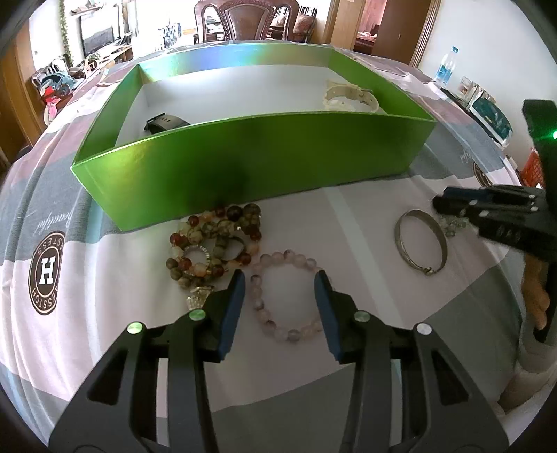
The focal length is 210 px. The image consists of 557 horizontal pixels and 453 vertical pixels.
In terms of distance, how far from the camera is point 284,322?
11.7cm

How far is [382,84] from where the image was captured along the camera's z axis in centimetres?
18.5

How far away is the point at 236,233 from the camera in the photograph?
0.140 meters

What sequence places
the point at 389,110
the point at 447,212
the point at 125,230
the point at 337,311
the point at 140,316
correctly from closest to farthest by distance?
the point at 337,311
the point at 140,316
the point at 125,230
the point at 447,212
the point at 389,110

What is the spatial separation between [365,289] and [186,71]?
30.8 cm

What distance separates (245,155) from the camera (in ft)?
0.390

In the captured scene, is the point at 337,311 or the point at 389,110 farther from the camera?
the point at 389,110

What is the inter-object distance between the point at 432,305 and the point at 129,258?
23.1 centimetres

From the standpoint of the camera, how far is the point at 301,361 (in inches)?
4.12

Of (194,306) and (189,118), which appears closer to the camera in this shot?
(194,306)

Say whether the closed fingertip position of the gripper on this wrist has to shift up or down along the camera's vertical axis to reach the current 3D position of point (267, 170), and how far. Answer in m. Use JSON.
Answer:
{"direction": "up", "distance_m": 0.068}

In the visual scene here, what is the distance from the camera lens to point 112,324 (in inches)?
3.81

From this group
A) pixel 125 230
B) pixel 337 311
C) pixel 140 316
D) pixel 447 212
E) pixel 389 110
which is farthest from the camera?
pixel 389 110

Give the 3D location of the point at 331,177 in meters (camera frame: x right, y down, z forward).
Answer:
(0.042, -0.035, 0.165)

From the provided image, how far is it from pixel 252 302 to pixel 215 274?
0.028 meters

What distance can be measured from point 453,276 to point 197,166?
8.76 inches

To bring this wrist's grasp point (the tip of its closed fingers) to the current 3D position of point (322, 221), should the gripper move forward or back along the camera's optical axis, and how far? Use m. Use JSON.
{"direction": "forward", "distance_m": 0.028}

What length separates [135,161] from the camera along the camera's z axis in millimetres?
92

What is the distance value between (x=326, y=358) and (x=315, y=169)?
0.416ft

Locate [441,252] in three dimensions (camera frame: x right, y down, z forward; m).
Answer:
(0.149, 0.029, 0.153)

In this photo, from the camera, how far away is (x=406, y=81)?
45.4 cm

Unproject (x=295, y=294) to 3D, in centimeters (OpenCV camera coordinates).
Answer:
(1.1, 4.5, 12.7)

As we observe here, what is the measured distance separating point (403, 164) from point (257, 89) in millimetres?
216

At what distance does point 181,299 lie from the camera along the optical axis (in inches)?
4.57

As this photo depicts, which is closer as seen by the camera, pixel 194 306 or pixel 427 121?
pixel 194 306

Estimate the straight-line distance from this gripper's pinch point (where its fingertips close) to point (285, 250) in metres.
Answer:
0.020

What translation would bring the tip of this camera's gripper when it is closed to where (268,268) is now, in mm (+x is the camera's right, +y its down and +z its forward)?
(-6, -5, 4)
